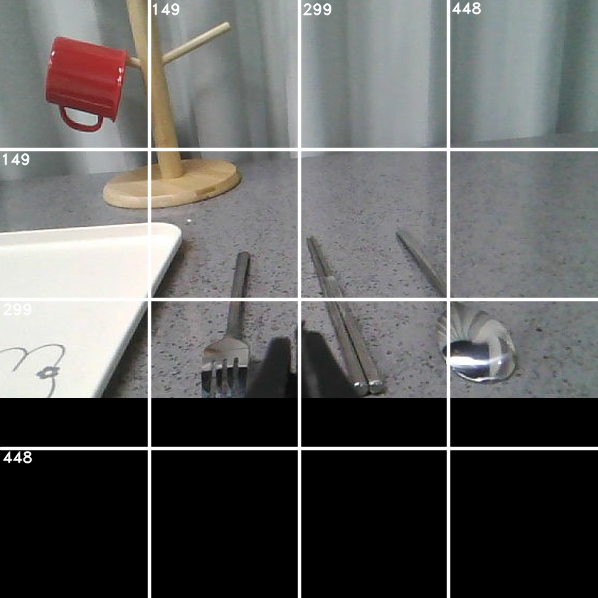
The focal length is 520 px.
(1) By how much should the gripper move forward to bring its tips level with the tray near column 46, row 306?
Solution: 8.4 inches
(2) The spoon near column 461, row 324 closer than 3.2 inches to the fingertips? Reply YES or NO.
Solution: NO
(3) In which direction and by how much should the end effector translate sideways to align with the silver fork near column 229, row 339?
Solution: left by 1.4 inches
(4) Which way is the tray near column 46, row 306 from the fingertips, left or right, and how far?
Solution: left by 6.6 inches
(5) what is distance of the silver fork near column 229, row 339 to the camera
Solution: 10.9 inches
